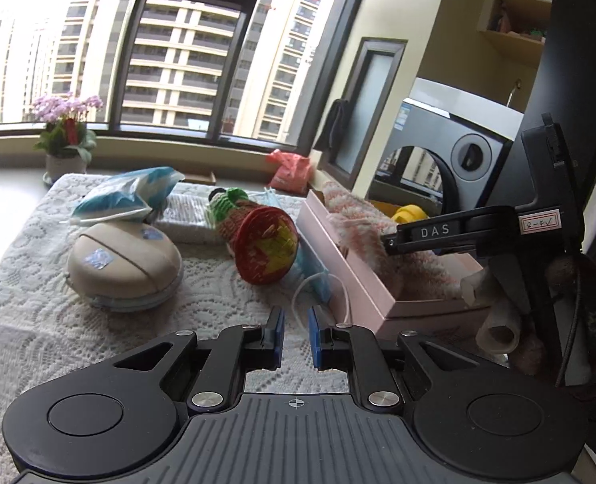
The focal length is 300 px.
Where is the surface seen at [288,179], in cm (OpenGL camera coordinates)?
(-6.1, 41.7, -198.4)

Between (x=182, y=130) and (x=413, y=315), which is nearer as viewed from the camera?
(x=413, y=315)

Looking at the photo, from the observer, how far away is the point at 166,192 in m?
0.307

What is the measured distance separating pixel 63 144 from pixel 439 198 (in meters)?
1.786

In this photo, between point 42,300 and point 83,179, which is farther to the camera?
point 83,179

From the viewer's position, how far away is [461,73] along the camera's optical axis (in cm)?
128.1

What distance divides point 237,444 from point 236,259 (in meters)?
0.211

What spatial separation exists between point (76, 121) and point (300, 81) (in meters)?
1.477

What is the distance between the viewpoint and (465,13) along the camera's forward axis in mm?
1089

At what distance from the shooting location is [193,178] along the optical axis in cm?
170.7

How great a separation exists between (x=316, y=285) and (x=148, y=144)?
1753 millimetres

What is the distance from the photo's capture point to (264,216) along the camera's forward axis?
26.2 centimetres

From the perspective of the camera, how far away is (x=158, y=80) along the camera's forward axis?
1.518 meters

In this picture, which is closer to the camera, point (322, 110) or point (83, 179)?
point (83, 179)

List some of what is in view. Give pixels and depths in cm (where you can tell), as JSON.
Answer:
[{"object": "blue-white pack", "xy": [130, 196], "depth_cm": 23.8}, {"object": "white lace cloth", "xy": [54, 316]}, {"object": "box", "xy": [354, 291], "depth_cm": 24.8}, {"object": "beige round pouch", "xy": [124, 264], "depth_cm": 19.8}, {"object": "red-and-green crocheted toy", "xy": [262, 236], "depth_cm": 25.4}, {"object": "towel", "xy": [357, 224]}]

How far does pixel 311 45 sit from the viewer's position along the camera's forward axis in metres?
1.761

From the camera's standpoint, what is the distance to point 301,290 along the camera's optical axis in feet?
0.974

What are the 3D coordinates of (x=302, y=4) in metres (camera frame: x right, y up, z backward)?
(0.032, 1.589, -1.550)
